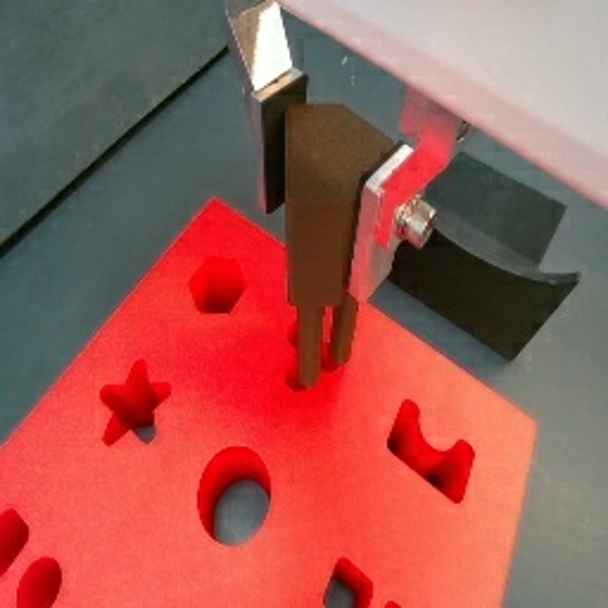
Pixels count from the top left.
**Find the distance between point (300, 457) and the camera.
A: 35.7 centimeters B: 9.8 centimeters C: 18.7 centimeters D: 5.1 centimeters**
C

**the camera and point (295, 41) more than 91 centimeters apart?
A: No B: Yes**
A

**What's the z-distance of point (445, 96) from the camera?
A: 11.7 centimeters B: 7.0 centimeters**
B

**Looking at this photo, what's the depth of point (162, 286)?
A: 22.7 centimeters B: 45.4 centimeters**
A

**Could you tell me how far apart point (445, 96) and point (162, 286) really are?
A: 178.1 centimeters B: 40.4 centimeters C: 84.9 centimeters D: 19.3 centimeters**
D

